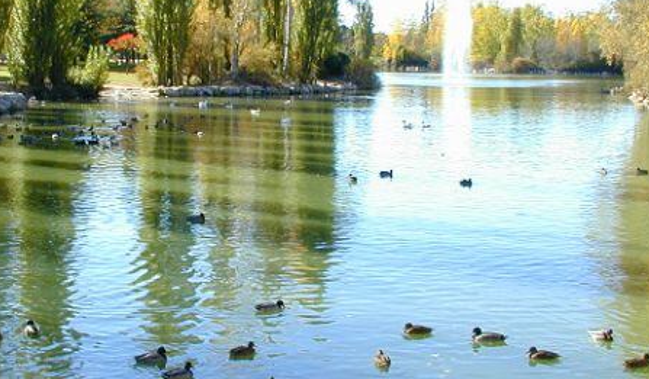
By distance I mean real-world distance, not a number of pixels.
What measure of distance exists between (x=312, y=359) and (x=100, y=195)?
544 inches

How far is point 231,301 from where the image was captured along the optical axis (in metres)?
15.4

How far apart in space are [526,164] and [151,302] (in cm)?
2131

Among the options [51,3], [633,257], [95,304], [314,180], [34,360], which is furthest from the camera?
[51,3]

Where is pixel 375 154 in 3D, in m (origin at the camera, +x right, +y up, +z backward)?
(1.73, 1.18, -36.59)

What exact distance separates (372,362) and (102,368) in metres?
3.18

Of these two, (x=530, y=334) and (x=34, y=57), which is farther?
(x=34, y=57)

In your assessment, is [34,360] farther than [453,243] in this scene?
No

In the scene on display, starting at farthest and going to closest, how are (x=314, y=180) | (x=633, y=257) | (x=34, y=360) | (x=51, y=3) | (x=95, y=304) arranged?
(x=51, y=3) → (x=314, y=180) → (x=633, y=257) → (x=95, y=304) → (x=34, y=360)

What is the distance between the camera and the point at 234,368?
12324 mm

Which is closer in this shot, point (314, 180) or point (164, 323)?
point (164, 323)

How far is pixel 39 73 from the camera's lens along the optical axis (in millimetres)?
62577

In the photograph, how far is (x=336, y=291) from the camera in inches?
639

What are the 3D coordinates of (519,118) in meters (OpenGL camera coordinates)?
(10.27, 3.74, -57.12)

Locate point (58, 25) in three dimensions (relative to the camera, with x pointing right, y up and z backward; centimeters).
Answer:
(-1561, 963, -6242)

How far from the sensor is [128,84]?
75.8 m

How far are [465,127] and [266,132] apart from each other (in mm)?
10628

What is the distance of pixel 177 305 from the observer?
1505 centimetres

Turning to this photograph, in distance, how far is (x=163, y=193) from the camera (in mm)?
26106

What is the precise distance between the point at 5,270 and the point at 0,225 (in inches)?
171

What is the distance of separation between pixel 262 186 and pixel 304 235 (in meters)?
7.35

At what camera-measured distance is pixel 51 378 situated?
1160 centimetres

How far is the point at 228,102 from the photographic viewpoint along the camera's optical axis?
215 ft
